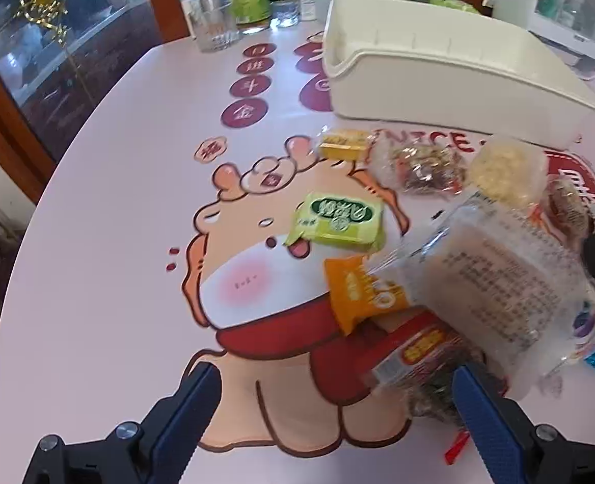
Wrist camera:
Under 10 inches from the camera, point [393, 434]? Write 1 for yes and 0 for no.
1
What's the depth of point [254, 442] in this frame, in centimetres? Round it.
16 centimetres.
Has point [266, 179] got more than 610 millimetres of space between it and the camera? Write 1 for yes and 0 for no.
0
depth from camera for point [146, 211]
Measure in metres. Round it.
0.28 metres.
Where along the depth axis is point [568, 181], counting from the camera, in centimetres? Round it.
20 centimetres.
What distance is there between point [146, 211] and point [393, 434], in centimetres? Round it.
28 centimetres.
